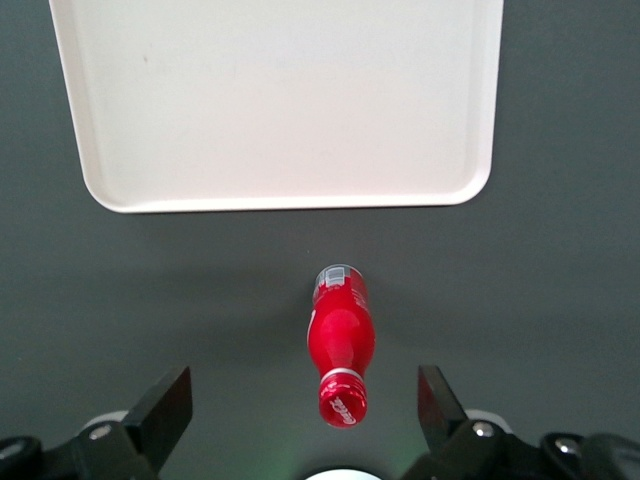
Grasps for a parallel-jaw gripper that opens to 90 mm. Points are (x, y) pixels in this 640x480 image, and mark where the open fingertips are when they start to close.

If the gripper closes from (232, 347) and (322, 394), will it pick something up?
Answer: No

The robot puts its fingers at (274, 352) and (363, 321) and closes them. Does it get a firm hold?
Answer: No

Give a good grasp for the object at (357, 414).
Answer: [[307, 361], [380, 379]]

